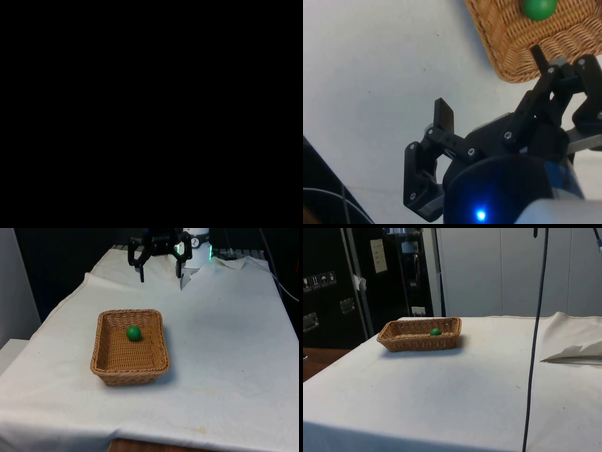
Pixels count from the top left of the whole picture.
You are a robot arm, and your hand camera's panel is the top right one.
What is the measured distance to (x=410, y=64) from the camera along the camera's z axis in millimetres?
482

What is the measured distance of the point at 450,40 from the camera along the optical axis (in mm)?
452

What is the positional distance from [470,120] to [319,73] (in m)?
0.286

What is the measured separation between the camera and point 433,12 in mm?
424

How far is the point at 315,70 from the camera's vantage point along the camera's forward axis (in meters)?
0.492

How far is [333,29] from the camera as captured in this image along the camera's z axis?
444 millimetres

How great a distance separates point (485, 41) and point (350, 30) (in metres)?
0.214

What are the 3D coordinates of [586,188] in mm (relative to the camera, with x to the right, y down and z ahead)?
(324, 173, 696)

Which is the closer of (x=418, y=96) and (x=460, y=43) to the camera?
(x=460, y=43)

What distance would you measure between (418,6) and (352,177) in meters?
0.446

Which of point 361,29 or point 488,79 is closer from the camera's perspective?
point 361,29

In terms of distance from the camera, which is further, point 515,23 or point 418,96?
point 418,96

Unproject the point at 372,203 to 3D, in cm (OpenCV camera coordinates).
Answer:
(-21.3, 22.9, 75.7)

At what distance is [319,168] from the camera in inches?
28.36

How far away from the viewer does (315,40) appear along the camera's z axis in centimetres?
45.7

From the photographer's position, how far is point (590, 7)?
40.6cm

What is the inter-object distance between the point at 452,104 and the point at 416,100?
0.067m
